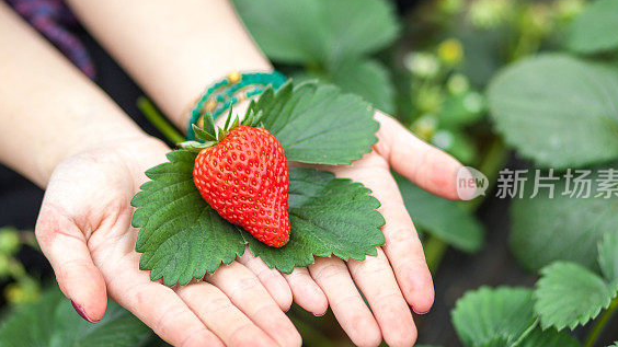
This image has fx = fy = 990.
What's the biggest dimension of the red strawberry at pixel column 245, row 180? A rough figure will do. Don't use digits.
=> six centimetres
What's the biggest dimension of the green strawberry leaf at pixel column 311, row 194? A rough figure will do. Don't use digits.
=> twelve centimetres
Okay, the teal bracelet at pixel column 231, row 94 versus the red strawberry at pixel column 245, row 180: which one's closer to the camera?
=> the red strawberry
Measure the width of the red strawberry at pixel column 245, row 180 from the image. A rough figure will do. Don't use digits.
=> four centimetres
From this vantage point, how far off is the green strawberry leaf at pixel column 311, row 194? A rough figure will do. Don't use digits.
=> forty-six centimetres
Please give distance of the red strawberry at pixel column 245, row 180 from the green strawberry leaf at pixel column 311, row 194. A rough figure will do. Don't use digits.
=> five centimetres
